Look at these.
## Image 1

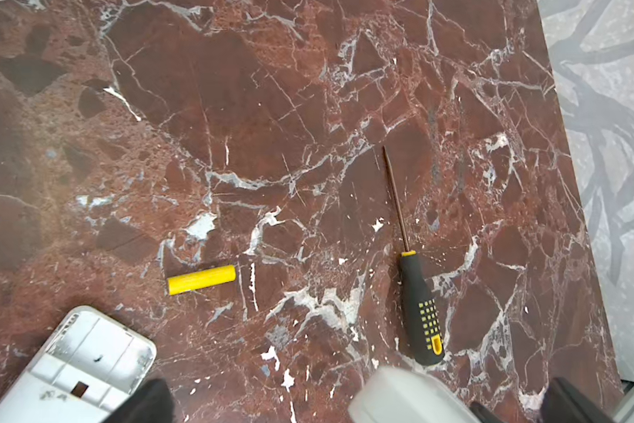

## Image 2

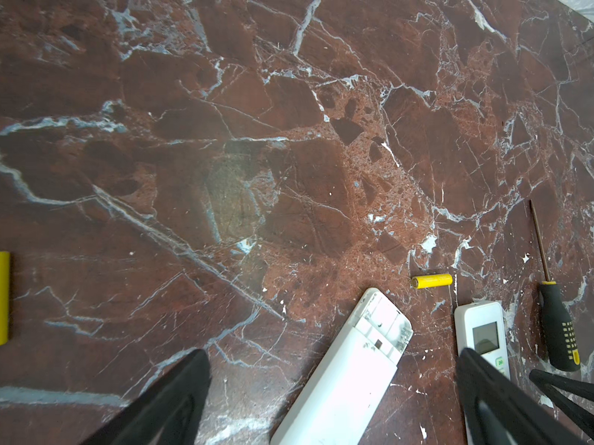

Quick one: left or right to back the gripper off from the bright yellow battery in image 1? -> right
